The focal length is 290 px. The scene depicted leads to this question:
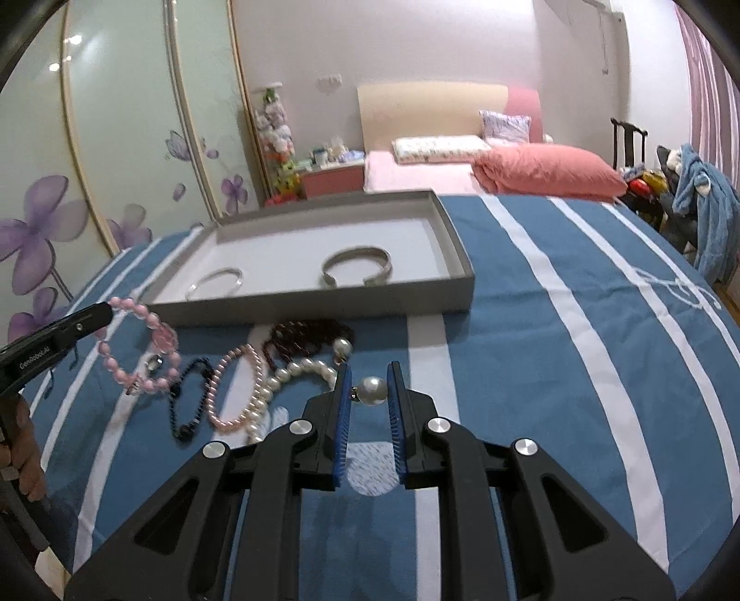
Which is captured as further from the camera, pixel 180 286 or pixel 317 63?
pixel 317 63

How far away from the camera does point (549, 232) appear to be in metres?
0.307

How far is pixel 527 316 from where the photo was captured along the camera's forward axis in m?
0.205

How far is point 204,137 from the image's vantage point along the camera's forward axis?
4.237 feet

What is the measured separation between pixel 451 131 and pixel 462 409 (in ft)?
7.338

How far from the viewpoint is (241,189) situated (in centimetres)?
180.7

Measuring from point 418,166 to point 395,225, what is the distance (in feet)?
4.858

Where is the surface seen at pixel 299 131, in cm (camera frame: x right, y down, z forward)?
(-56.5, -134.5, 194.1)

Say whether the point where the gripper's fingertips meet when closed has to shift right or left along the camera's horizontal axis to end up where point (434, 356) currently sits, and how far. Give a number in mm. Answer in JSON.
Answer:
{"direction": "right", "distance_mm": 43}

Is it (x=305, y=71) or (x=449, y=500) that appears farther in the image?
(x=305, y=71)

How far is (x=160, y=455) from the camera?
14.1cm

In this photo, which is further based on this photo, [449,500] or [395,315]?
[395,315]

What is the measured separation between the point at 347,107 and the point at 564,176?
5.420 ft

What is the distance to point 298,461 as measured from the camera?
6.3cm

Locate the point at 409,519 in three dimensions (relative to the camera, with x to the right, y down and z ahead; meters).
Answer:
(0.020, 0.110, 0.111)

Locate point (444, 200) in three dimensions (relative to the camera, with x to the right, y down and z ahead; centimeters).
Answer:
(11.1, -15.0, 40.1)

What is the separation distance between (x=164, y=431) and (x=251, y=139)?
2.352 meters

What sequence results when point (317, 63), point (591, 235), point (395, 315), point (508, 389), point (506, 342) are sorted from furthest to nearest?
point (317, 63)
point (591, 235)
point (395, 315)
point (506, 342)
point (508, 389)

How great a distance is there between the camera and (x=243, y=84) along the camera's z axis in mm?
1607

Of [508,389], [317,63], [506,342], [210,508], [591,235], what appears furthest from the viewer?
[317,63]

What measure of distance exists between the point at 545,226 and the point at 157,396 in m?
0.472

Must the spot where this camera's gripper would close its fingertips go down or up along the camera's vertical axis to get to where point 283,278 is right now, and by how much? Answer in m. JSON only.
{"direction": "up", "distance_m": 0.060}

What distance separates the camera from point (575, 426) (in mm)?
129

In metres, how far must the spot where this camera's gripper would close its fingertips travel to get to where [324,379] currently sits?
0.066

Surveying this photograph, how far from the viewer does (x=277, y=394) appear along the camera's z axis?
0.180 metres

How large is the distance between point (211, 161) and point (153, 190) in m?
0.542

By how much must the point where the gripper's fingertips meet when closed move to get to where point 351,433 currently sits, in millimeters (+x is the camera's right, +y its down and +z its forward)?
(-12, 42, 26)
